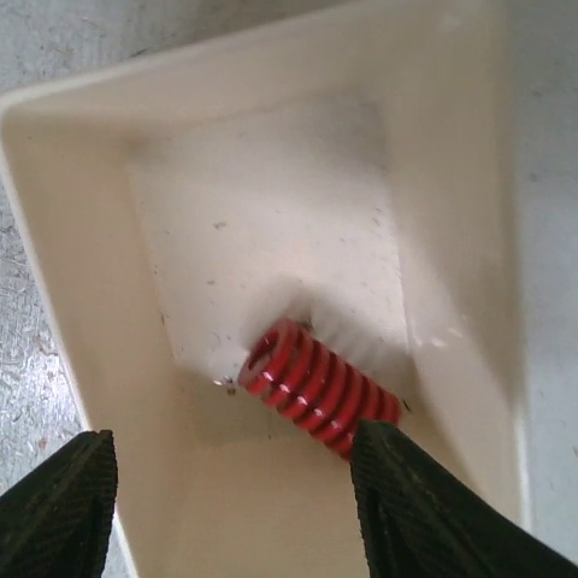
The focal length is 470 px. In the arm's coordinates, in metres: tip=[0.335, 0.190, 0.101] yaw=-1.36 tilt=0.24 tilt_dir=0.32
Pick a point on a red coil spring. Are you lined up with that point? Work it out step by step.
Red coil spring: at (322, 388)
Going straight down, the gripper lands at: (235, 321)
Error right in the image: about 0.029 m
Error up in the image: about -0.014 m
Image right, in the arm's axes = (cos(yaw), sin(yaw)) = (cos(-1.36), sin(-1.36)) = (0.209, -0.978)
Image up, in the arm's axes = (-sin(yaw), cos(yaw)) = (0.978, 0.209)
Move = error right * image right + error up * image up = 0.029 * (0.209, -0.978) + (-0.014) * (0.978, 0.209) = (-0.008, -0.031) m
Goal = tip + move = (0.335, 0.190) + (-0.008, -0.031) = (0.327, 0.159) m
Distance to move = sqrt((-0.008)^2 + (-0.031)^2) = 0.032 m
Lined up (within 0.02 m)? 0.032 >= 0.02, so no
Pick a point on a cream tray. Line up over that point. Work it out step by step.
Cream tray: at (51, 241)
Going straight down, the gripper lands at: (235, 321)
Error right in the image: about -0.046 m
Error up in the image: about 0.038 m
Image right, in the arm's axes = (cos(yaw), sin(yaw)) = (cos(-1.36), sin(-1.36)) = (0.209, -0.978)
Image up, in the arm's axes = (-sin(yaw), cos(yaw)) = (0.978, 0.209)
Move = error right * image right + error up * image up = -0.046 * (0.209, -0.978) + 0.038 * (0.978, 0.209) = (0.028, 0.053) m
Goal = tip + move = (0.335, 0.190) + (0.028, 0.053) = (0.363, 0.243) m
Distance to move = sqrt(0.028^2 + 0.053^2) = 0.060 m
Lined up before the move (within 0.02 m)? 0.060 >= 0.02, so no
